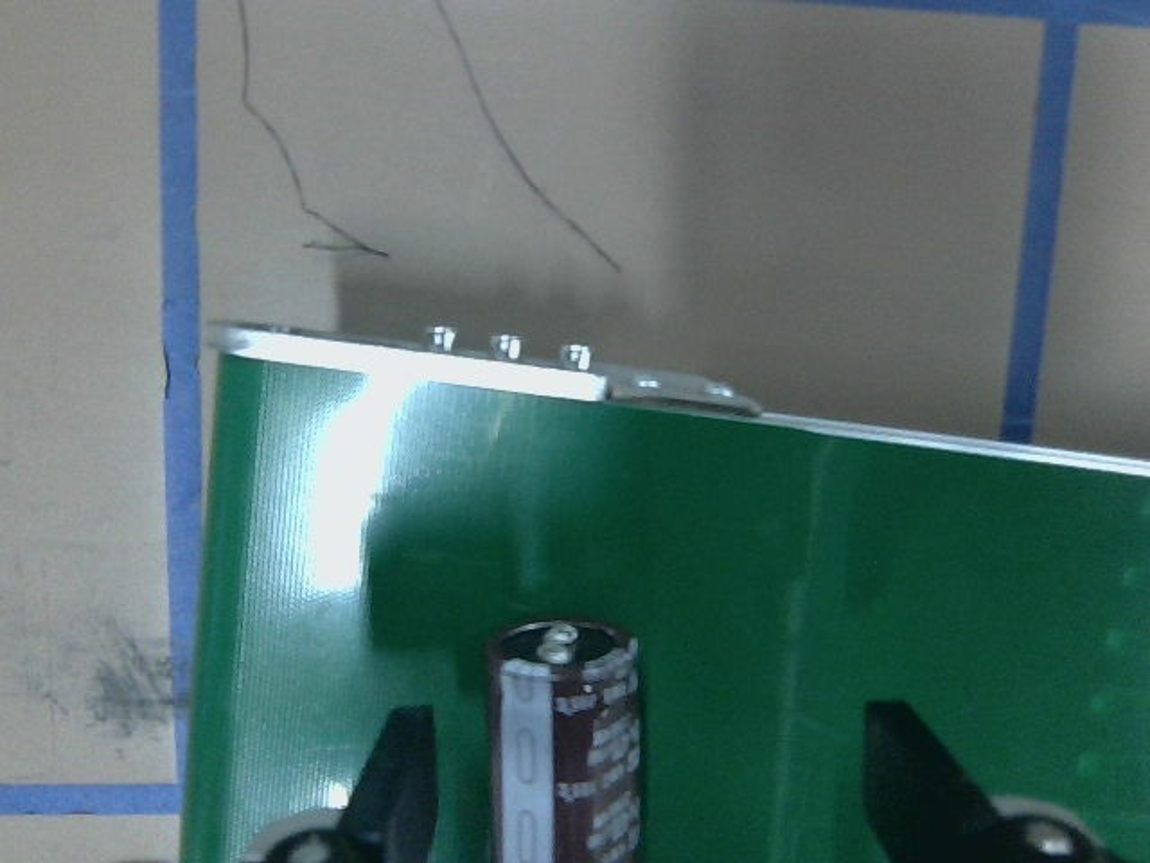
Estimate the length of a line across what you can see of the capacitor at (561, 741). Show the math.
Real size ≈ 3.0 cm
Edges: (491, 741), (640, 741)
Apparent size = 640 - 491 = 149 px
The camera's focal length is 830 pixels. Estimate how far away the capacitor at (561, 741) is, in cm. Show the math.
Distance = focal length * real size / apparent size = 830 * 3.0 / 149 = 16.7 cm
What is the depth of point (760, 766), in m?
0.19
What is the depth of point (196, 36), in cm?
22.2
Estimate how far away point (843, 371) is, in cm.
24.2
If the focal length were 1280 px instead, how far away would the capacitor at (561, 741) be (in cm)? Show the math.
Distance = focal length * real size / apparent size = 1280 * 3.0 / 149 = 25.8 cm
